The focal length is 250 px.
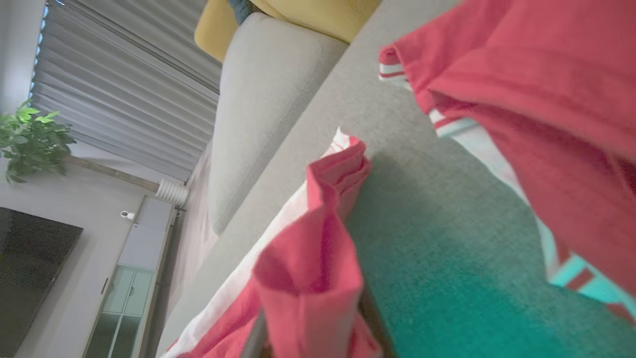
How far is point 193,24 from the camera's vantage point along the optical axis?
9.231ft

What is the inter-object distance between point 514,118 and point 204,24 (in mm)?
2849

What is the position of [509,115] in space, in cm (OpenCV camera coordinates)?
(6.7, -3.0, 8.5)

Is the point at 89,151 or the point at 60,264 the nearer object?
the point at 60,264

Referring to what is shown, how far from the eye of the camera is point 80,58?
2.693 m

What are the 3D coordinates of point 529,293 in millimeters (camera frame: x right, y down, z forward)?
(78, 35, 87)

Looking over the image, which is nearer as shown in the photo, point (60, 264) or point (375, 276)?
point (375, 276)

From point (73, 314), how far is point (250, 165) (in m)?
2.454

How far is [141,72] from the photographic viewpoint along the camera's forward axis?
2.949 m

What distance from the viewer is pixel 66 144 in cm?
255.4

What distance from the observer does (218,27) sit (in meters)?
2.184

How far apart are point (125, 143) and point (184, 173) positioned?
0.853m

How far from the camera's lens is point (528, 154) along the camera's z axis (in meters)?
0.081

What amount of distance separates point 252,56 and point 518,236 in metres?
1.011

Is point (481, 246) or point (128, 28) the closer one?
point (481, 246)

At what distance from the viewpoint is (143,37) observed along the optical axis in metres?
2.759

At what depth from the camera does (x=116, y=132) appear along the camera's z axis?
325.1 centimetres

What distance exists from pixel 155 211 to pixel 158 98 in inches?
60.77

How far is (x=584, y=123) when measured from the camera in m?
0.055

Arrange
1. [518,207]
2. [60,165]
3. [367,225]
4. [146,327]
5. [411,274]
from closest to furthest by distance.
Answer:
[518,207]
[411,274]
[367,225]
[146,327]
[60,165]

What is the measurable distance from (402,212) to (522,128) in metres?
0.068

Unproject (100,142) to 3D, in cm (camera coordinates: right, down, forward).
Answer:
(-300.5, -77.1, 327.2)

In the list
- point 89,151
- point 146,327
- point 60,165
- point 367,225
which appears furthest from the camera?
point 89,151
